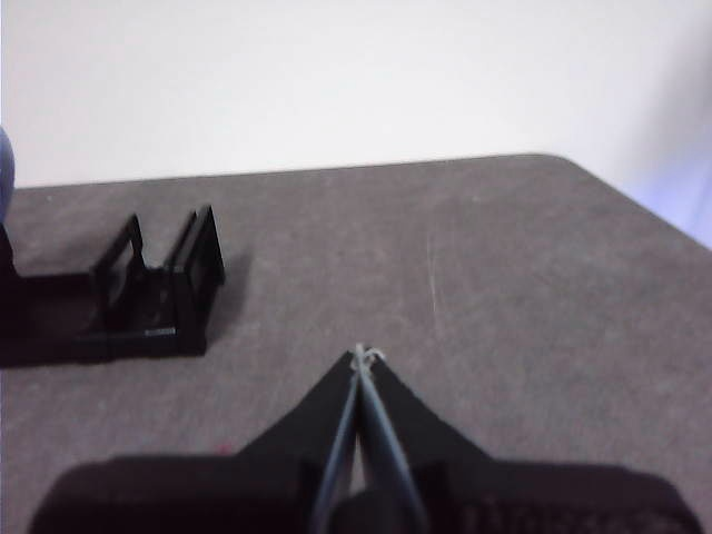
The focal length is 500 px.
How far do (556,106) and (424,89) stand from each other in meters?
0.209

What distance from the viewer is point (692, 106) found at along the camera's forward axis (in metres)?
0.796

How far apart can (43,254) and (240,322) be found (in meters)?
0.271

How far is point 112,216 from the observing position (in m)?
0.620

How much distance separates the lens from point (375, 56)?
2.287ft

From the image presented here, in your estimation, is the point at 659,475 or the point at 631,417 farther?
the point at 631,417

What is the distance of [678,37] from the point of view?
738 millimetres

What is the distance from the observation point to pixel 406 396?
10.3 cm

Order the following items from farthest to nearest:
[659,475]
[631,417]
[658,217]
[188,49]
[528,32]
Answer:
1. [528,32]
2. [188,49]
3. [658,217]
4. [631,417]
5. [659,475]

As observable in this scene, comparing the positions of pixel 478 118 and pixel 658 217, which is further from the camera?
pixel 478 118

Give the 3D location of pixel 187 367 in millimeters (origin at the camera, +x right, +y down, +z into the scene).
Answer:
(-132, 76, 375)

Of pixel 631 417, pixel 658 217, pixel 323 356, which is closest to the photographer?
pixel 631 417

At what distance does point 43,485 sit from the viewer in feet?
0.941

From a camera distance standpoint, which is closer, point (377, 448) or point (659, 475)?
point (377, 448)

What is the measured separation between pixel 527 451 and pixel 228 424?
0.187 m

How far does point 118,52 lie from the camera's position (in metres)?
0.653

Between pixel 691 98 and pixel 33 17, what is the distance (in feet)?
3.085

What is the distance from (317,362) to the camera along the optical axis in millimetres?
377

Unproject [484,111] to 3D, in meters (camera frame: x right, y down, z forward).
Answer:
(0.179, -0.231, 0.754)

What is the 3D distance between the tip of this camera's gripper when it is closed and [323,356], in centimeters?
25.4

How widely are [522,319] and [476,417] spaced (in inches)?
4.73

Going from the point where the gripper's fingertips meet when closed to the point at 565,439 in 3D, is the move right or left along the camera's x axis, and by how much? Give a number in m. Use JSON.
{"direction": "right", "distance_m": 0.123}

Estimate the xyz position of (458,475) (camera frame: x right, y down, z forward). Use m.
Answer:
(0.011, 0.024, 0.056)

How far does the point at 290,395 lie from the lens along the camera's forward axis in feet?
1.137

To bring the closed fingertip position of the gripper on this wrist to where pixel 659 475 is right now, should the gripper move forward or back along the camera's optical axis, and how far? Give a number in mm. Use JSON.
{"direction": "forward", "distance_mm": 151}

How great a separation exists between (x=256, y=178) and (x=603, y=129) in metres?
0.544

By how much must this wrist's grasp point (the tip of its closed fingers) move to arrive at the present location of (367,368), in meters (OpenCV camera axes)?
(0.001, -0.002, -0.017)
